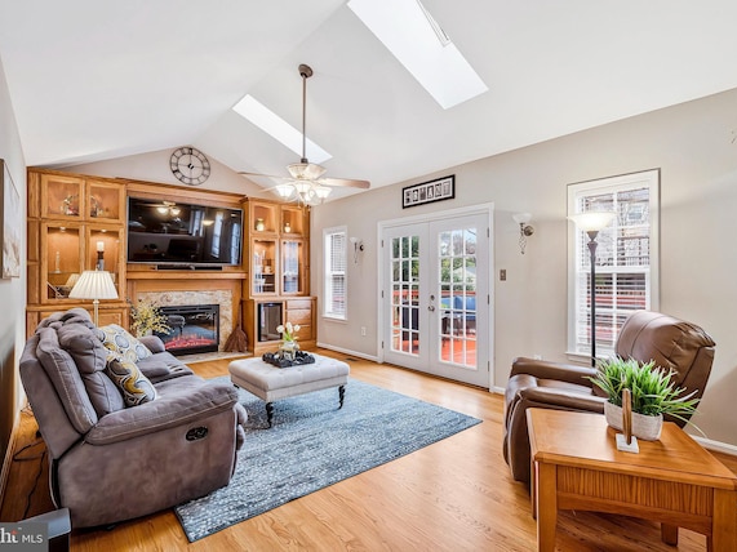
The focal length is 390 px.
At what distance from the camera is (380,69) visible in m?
3.56

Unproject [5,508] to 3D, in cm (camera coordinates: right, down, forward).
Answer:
(-199, 128, 214)

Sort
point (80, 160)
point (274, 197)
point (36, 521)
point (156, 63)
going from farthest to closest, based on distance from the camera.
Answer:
point (274, 197) → point (80, 160) → point (156, 63) → point (36, 521)

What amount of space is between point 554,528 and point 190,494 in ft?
6.09

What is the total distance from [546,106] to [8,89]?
13.3 feet

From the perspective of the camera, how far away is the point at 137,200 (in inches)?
209

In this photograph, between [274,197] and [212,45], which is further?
[274,197]

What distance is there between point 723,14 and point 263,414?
4.37 m

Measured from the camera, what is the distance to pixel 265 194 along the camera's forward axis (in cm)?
681

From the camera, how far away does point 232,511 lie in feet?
6.92

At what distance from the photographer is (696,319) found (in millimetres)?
2918

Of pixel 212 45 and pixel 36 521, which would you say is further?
pixel 212 45

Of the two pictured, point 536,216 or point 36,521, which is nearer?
point 36,521

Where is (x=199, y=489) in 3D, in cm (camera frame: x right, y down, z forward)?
(-95, 121, 219)

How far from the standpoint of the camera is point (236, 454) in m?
2.55

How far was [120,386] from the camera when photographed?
83.7 inches

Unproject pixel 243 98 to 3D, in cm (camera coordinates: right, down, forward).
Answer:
(-153, -217, 473)

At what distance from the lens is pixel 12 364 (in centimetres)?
295

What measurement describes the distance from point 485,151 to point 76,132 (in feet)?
13.4

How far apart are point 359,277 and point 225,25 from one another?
12.6 ft

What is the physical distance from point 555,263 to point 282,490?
10.0ft

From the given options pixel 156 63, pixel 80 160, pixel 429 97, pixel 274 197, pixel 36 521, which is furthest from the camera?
pixel 274 197

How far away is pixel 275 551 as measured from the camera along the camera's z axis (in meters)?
1.83
